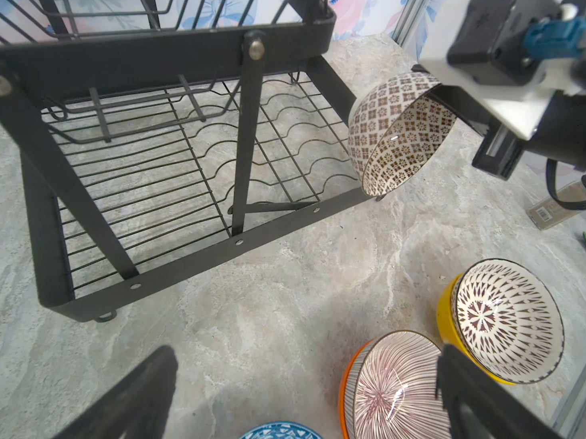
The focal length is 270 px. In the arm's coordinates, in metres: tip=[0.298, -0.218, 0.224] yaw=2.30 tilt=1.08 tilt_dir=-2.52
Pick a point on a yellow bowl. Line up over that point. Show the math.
Yellow bowl: at (445, 321)
Where the gripper would land: (259, 388)
Error right in the picture ≈ 0.194 m
Error up in the picture ≈ 0.057 m
Picture right, in the arm's axes = (cos(yaw), sin(yaw)) = (cos(2.30), sin(2.30)) = (-0.666, 0.746)
Picture up, in the arm's axes = (-sin(yaw), cos(yaw)) = (-0.746, -0.666)
Move = error right · picture right + error up · picture up = 0.194 · (-0.666, 0.746) + 0.057 · (-0.746, -0.666) = (-0.172, 0.107) m
Target = tip + move = (0.298, -0.218) + (-0.172, 0.107) = (0.126, -0.111) m
Distance to move = √((-0.172)² + 0.107²) = 0.203 m
Lined up before moving (within 0.02 m)? 0.203 ≥ 0.02, so no
